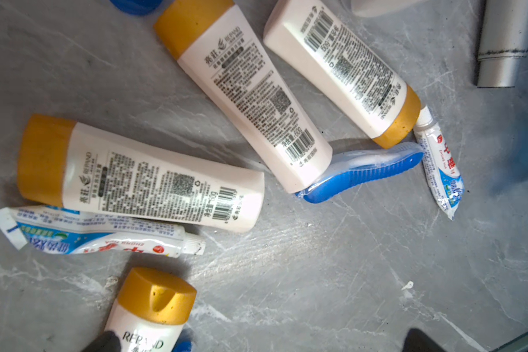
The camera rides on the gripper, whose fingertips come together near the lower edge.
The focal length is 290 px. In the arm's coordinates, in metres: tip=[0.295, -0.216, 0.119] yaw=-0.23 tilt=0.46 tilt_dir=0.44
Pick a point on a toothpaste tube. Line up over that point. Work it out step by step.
Toothpaste tube: at (100, 235)
Spot straight below the gripper: (205, 234)
Error right in the picture ~ -0.057 m
Error up in the picture ~ 0.014 m
Picture right, in the arm's axes = (cos(yaw), sin(yaw)) = (cos(-0.23), sin(-0.23)) = (0.974, -0.228)
Picture up, in the arm's axes = (-sin(yaw), cos(yaw)) = (0.228, 0.974)
Move = error right * picture right + error up * picture up = -0.057 * (0.974, -0.228) + 0.014 * (0.228, 0.974) = (-0.052, 0.027) m
Target = tip + move = (0.295, -0.216) + (-0.052, 0.027) = (0.243, -0.189) m
Distance to move = sqrt((-0.052)**2 + 0.027**2) = 0.059 m
Already lined up (within 0.02 m)? 0.059 >= 0.02, so no
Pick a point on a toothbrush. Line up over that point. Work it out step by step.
Toothbrush: at (360, 169)
Spot straight below the gripper: (205, 234)
Error right in the picture ~ 0.106 m
Error up in the picture ~ 0.037 m
Picture right, in the arm's axes = (cos(yaw), sin(yaw)) = (cos(-0.23), sin(-0.23)) = (0.974, -0.228)
Picture up, in the arm's axes = (-sin(yaw), cos(yaw)) = (0.228, 0.974)
Move = error right * picture right + error up * picture up = 0.106 * (0.974, -0.228) + 0.037 * (0.228, 0.974) = (0.112, 0.012) m
Target = tip + move = (0.295, -0.216) + (0.112, 0.012) = (0.407, -0.204) m
Distance to move = sqrt(0.112**2 + 0.012**2) = 0.113 m
Already lined up (within 0.02 m)? 0.113 >= 0.02, so no
